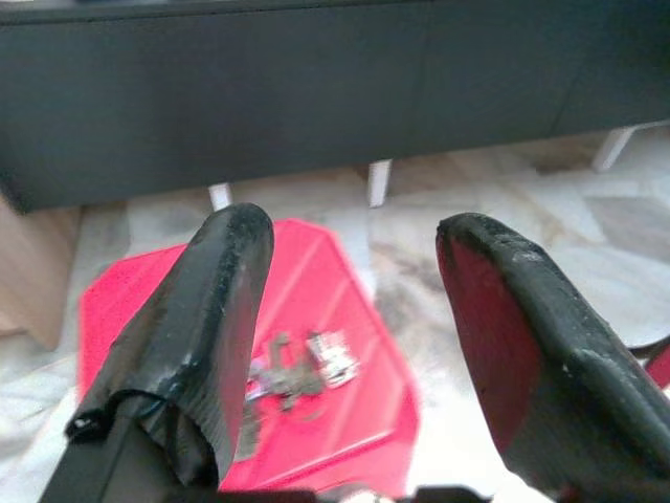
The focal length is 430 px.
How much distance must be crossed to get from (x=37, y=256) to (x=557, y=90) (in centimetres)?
110.9

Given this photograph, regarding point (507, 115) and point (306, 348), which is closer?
point (306, 348)

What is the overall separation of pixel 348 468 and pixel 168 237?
846 millimetres

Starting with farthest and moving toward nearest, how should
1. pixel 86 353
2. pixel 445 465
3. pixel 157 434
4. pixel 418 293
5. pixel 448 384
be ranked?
pixel 418 293 → pixel 448 384 → pixel 445 465 → pixel 86 353 → pixel 157 434

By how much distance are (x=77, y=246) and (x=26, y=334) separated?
226 millimetres

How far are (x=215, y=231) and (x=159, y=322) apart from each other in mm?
22

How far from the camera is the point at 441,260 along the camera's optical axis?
4.07 inches

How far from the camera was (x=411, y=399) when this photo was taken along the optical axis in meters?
0.368

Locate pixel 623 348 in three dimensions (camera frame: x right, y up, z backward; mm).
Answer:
(42, -15, -59)

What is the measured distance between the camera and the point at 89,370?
1.182 feet

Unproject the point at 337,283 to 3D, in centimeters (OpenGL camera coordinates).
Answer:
(0.8, -4.3, -42.9)

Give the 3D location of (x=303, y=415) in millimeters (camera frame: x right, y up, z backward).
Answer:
(-21, -140, -337)

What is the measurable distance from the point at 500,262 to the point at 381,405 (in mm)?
303

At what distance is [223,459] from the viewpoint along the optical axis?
2.81 inches

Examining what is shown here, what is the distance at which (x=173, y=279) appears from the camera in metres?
0.066

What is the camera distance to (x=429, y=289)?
95.2 centimetres

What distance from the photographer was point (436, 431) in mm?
745

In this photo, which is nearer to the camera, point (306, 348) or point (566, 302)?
point (566, 302)

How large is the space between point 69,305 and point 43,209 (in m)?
0.227

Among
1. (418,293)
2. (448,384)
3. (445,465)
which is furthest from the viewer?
(418,293)

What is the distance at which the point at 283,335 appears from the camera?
0.385m

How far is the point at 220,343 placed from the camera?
0.203 feet

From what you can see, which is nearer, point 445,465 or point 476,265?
point 476,265
